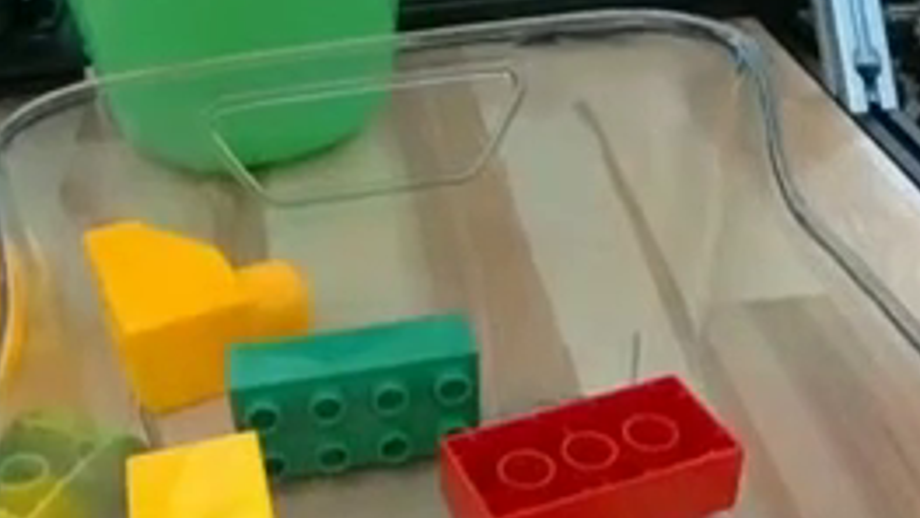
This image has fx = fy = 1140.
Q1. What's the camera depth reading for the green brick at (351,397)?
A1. 11.2 in.

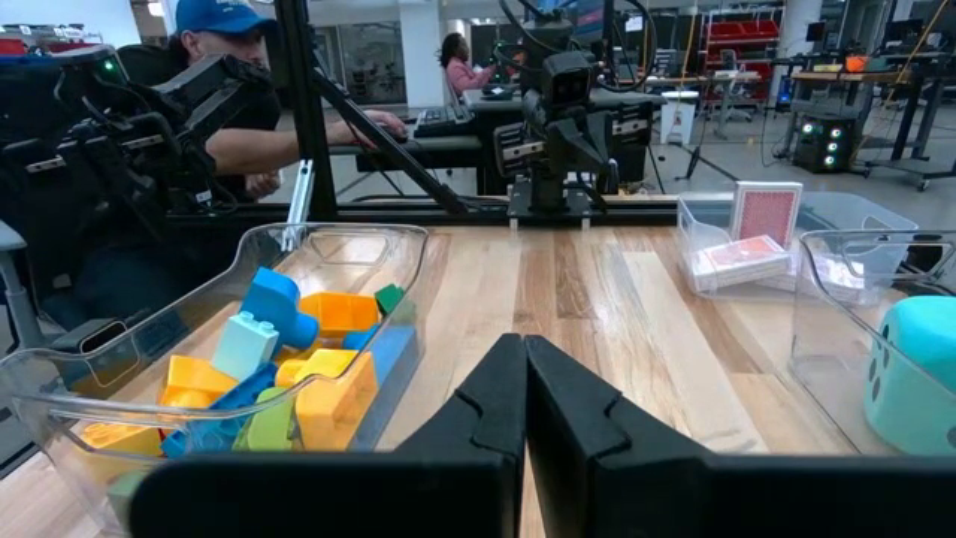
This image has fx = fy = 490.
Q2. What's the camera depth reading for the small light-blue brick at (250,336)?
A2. 12.8 in.

